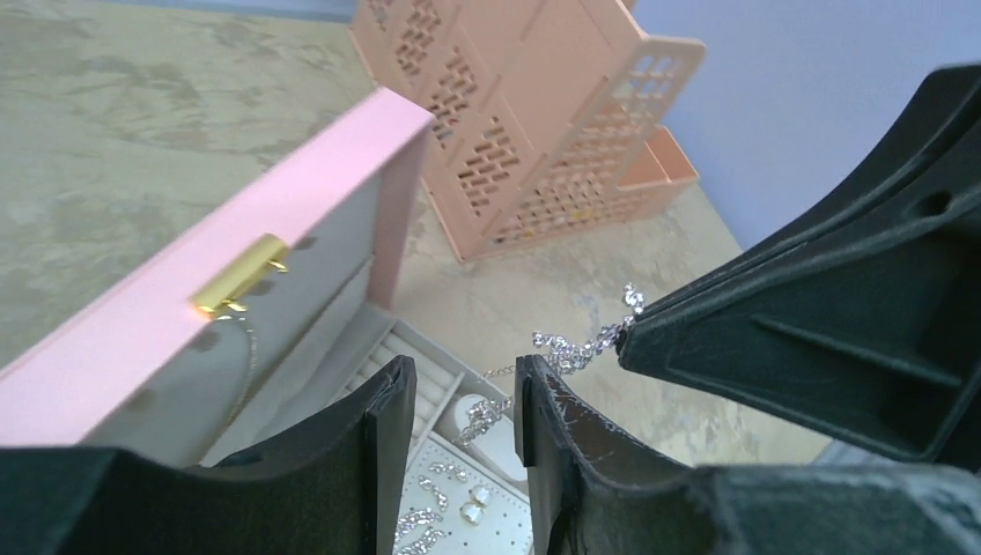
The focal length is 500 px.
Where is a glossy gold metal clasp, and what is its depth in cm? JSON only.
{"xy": [215, 297], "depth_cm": 13.9}
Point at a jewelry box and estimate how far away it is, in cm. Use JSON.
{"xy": [246, 328], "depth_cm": 20.8}
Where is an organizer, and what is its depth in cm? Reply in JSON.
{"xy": [546, 86], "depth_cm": 36.0}
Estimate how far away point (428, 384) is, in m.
0.352
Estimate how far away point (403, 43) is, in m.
0.505
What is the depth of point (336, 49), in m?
0.565
